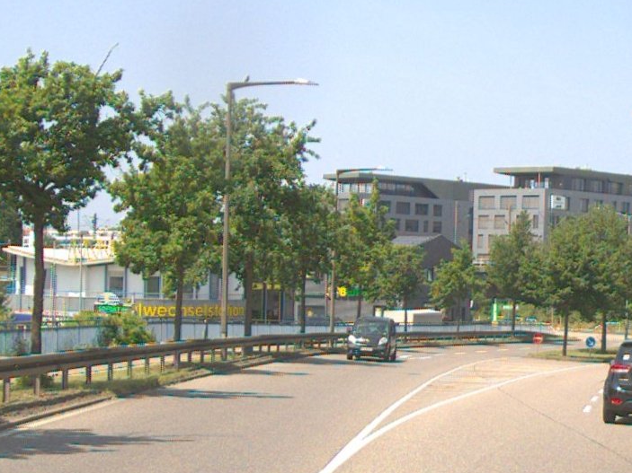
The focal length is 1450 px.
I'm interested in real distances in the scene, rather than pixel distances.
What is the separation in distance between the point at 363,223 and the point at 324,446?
60.2m

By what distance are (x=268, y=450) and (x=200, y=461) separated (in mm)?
1685

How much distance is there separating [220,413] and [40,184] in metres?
6.54

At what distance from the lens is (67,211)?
2885 cm

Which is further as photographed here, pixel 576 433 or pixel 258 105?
pixel 258 105

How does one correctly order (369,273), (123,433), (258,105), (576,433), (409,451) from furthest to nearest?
1. (369,273)
2. (258,105)
3. (576,433)
4. (123,433)
5. (409,451)

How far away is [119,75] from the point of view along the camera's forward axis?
29.3 m

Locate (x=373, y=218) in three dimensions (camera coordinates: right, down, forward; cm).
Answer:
(314, -90, 7855)

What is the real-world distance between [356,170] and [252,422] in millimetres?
49559

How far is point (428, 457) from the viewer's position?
17.6 m

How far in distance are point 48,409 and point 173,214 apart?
18644mm

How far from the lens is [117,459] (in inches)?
646

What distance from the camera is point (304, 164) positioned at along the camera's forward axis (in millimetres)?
54793

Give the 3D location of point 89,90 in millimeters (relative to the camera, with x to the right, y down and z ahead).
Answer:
(-4137, -2556, 27528)

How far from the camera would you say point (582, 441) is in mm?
21130

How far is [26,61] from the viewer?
28717 millimetres

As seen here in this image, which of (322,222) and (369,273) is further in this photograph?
(369,273)

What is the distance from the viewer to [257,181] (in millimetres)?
53053

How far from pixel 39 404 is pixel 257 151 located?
30.6 metres

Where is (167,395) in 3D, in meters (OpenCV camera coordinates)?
(-2.92, 3.03, 29.18)

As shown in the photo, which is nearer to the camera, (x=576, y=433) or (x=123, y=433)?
(x=123, y=433)

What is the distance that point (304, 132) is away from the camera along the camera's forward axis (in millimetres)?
53320

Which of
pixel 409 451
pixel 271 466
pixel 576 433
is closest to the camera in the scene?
pixel 271 466
